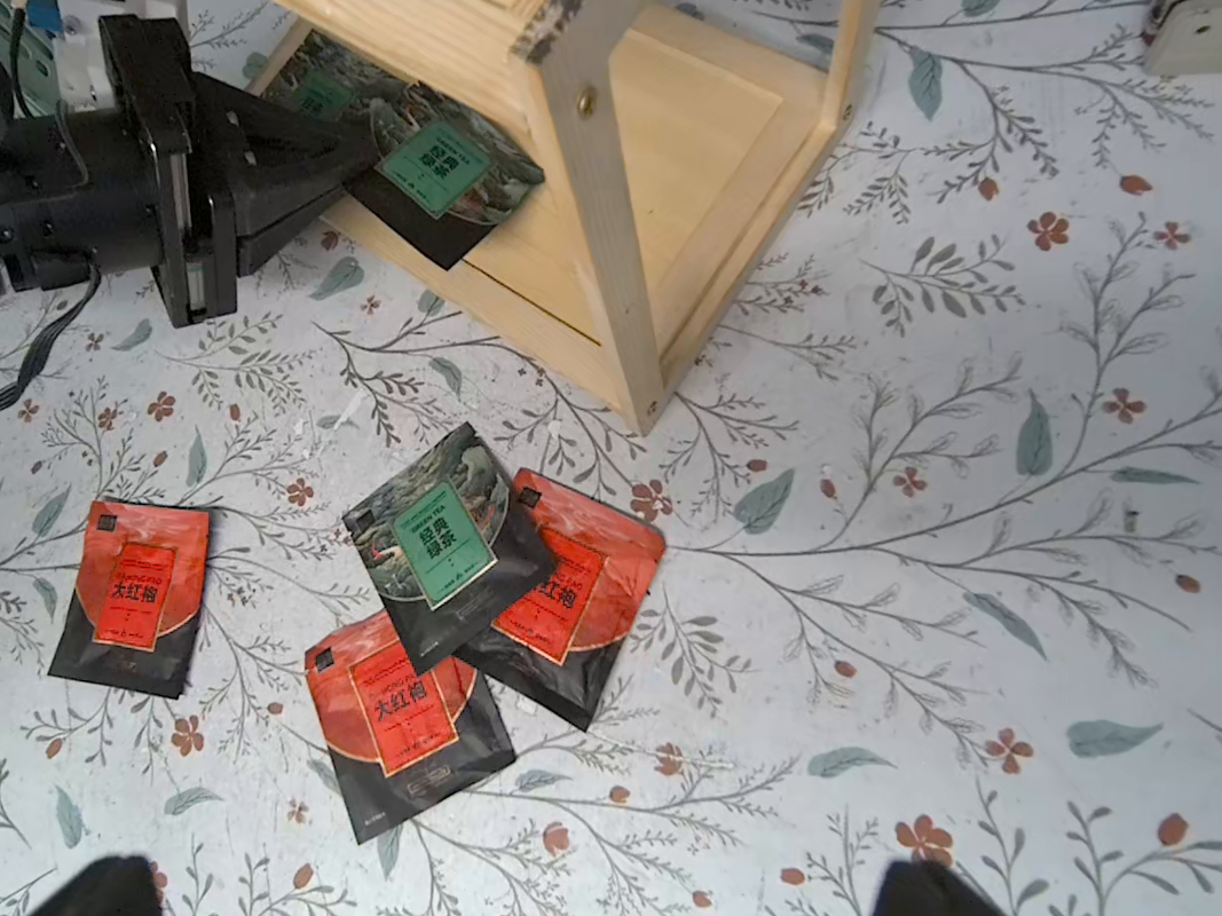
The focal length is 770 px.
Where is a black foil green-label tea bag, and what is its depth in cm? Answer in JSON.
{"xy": [454, 552], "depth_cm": 36.5}
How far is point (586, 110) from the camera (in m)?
0.168
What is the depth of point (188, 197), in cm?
29.7
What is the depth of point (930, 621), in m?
0.314
